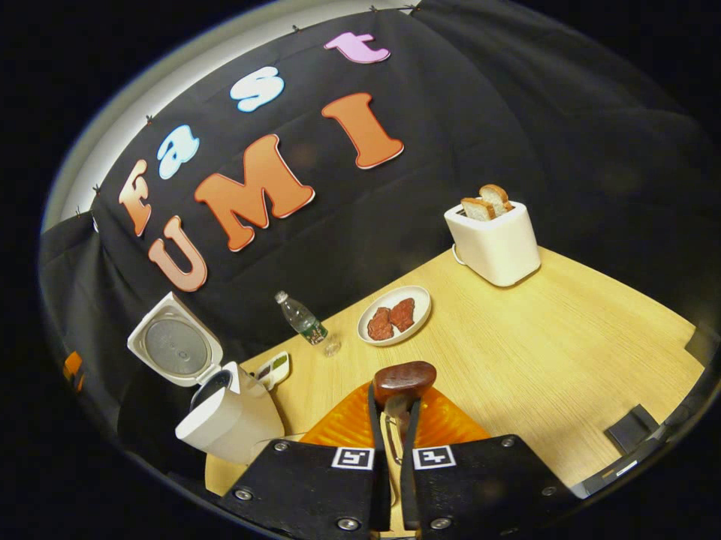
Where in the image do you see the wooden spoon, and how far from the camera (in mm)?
(402, 379), 106 mm

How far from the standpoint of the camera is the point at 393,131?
1.962ft

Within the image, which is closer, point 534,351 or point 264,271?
point 534,351

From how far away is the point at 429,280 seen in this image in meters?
0.622

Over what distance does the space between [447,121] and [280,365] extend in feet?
3.285

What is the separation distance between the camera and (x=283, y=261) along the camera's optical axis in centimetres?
77.5

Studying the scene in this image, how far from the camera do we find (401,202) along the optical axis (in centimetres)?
68.5

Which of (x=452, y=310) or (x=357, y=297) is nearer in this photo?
(x=452, y=310)

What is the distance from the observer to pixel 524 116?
0.489 meters

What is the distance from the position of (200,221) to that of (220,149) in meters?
0.299

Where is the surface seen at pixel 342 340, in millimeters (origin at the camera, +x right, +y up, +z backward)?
(-51, -212, -615)

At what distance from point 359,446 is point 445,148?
77.9cm

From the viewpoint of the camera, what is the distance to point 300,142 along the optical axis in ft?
2.018

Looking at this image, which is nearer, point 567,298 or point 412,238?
point 567,298

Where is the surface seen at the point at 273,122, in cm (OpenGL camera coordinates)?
(-29.3, 52.4, -58.5)

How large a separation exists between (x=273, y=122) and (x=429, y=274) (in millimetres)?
732

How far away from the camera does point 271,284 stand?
2.667 ft

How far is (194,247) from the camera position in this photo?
30.09 inches
